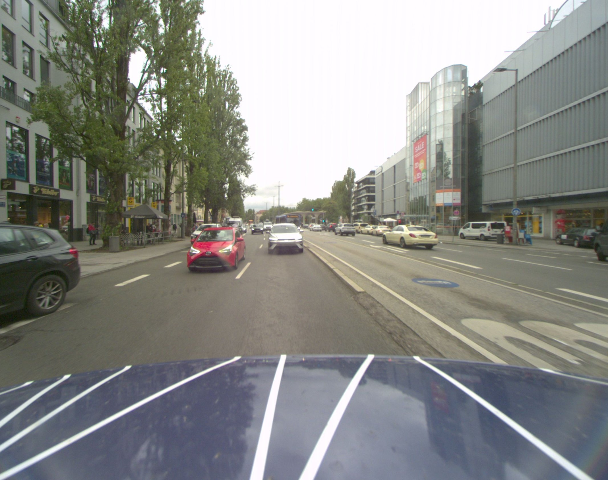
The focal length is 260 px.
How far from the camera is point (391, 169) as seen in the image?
2979 inches

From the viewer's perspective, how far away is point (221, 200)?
42446mm

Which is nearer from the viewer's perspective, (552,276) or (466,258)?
(552,276)

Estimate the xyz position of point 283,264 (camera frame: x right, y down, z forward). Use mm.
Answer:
(-861, 949, 10416)

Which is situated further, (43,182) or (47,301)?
(43,182)

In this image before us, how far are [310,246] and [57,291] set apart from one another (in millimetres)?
14246

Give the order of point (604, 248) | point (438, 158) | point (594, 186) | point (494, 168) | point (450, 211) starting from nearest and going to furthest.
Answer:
point (604, 248) < point (594, 186) < point (494, 168) < point (438, 158) < point (450, 211)

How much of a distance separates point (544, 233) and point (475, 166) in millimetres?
13433

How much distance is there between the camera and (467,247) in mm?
21557

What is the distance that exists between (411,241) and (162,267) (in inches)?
533

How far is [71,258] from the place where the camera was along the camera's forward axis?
4988mm

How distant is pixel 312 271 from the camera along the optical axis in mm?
9028

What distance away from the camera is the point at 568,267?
12225 millimetres

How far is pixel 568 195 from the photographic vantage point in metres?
25.2

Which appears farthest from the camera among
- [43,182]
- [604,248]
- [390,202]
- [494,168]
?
[390,202]

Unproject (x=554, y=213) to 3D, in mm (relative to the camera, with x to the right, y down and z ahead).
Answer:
(25778, -2869, 28983)

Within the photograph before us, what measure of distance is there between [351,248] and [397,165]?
202ft

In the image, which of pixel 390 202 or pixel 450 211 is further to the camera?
pixel 390 202

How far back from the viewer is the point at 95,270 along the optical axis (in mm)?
9002

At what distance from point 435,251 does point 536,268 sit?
17.6 ft

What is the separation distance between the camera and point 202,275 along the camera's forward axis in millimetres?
8224

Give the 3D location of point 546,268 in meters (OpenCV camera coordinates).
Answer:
(9.77, 1.14, 11.46)

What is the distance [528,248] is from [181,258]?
2508 centimetres
